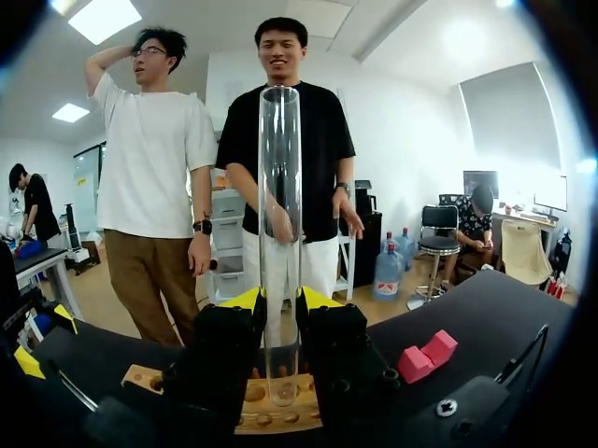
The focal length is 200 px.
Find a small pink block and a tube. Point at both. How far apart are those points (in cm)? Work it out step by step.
Small pink block: at (409, 364), depth ≈ 16.0 cm
Tube: at (278, 165), depth ≈ 9.5 cm
Offset across the image ≈ 26.4 cm
Depth offset = 16.0 - 9.5 = 6.5 cm
Straight-line distance = sqrt(offset across the image^2 + depth offset^2) = sqrt(26.4^2 + 6.5^2) = 27.2 cm
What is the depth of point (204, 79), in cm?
153.1
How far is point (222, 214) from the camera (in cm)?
154.8
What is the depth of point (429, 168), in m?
1.913
